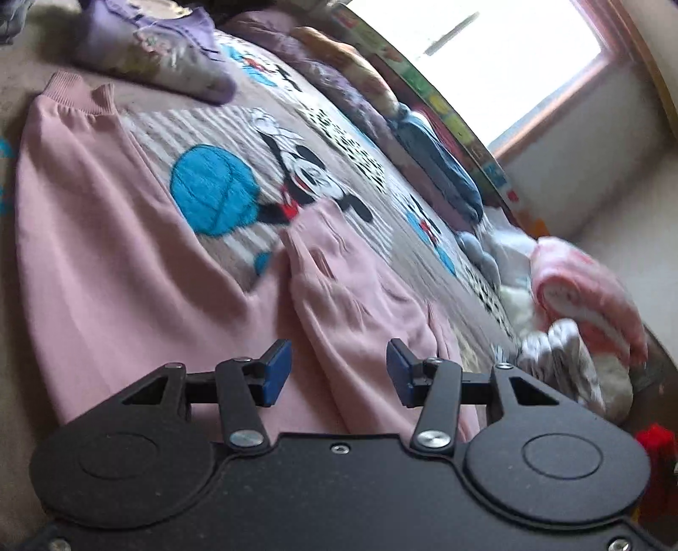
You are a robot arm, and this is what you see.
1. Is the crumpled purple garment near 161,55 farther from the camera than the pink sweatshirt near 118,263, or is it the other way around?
The crumpled purple garment
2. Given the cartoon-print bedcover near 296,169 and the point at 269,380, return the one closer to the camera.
The point at 269,380
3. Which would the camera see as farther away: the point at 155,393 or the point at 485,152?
The point at 485,152
